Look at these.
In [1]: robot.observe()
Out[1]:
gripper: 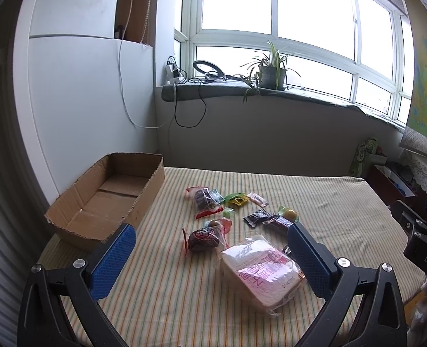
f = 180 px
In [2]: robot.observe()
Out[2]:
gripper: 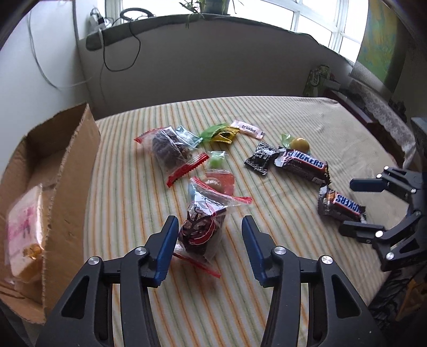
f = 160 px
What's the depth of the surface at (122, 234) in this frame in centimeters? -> 13.1 cm
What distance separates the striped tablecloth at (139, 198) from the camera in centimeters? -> 15.6 cm
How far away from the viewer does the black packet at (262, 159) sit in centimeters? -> 18.6 cm
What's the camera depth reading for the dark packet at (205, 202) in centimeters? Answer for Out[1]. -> 34.1 cm
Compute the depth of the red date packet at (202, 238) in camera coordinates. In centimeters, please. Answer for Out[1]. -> 25.4 cm
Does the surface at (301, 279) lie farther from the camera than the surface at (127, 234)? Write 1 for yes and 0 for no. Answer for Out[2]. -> 0
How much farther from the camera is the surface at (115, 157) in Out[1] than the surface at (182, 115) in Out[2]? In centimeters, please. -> 17.7 cm
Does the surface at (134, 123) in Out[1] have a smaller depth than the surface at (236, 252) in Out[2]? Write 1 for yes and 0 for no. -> 0
